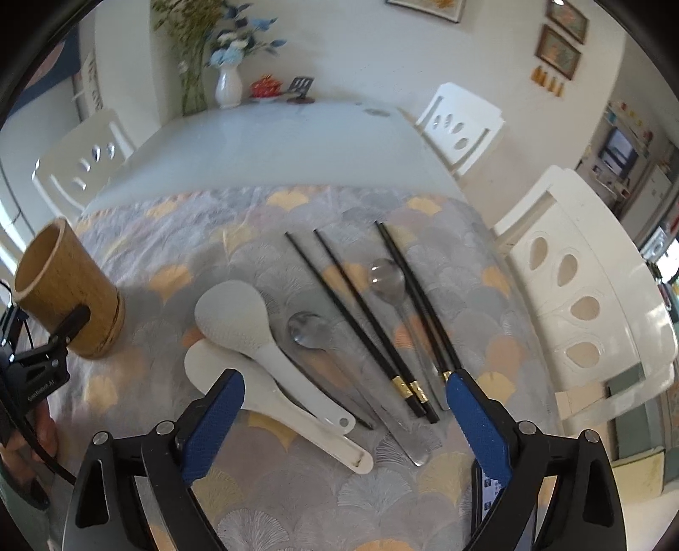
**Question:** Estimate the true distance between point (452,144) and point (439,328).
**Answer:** 57.6 centimeters

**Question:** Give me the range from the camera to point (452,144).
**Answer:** 55.5 centimeters

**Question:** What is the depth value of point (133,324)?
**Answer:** 20.9 centimeters

